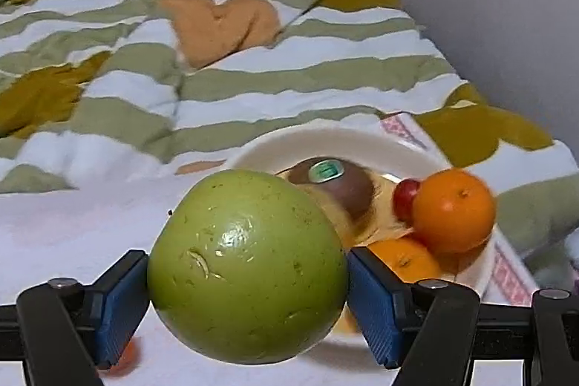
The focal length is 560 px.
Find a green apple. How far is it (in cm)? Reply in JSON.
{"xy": [247, 272], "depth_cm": 12.5}
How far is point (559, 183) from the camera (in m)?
0.597
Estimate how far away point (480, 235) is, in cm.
34.0
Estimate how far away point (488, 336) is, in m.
0.096
